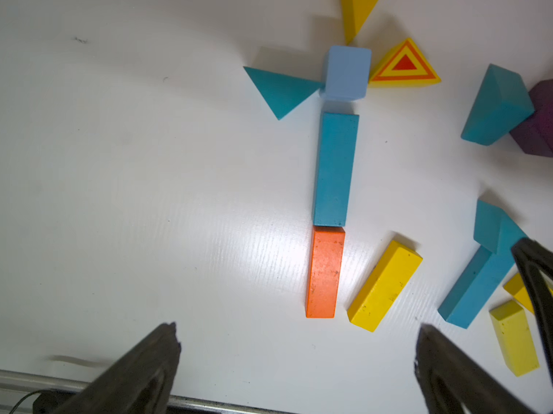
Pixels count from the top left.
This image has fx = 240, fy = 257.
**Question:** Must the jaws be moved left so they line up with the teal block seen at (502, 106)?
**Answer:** no

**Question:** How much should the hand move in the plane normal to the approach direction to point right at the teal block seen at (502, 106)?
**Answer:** The alignment correction needed for the teal block seen at (502, 106) in the gripper frame is 157 mm to the right and 63 mm up.

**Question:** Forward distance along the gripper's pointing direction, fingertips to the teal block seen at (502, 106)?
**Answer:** 133 mm more.

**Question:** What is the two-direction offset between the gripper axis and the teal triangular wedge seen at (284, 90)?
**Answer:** The gripper should go 9 mm to the left and 75 mm up.

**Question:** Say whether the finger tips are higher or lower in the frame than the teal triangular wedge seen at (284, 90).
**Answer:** The finger tips are lower in the frame.

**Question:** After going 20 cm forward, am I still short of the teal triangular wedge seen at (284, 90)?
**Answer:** no

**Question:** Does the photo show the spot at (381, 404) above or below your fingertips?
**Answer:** The spot at (381, 404) appears below the fingertips in the photo.

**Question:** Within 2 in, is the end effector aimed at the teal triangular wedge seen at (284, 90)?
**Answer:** no

